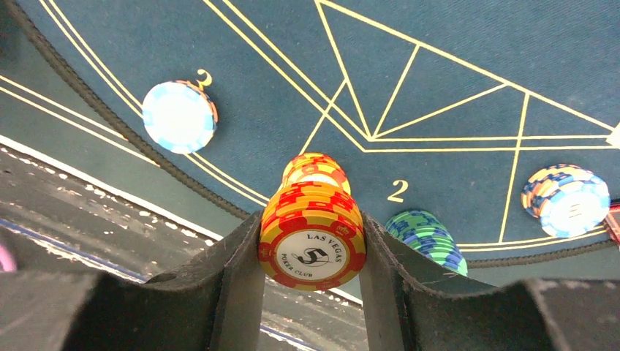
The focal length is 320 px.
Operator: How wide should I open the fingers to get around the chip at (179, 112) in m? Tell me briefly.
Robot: 0.041 m
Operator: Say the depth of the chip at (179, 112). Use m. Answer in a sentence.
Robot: The camera is 0.176 m from the chip at (179, 112).
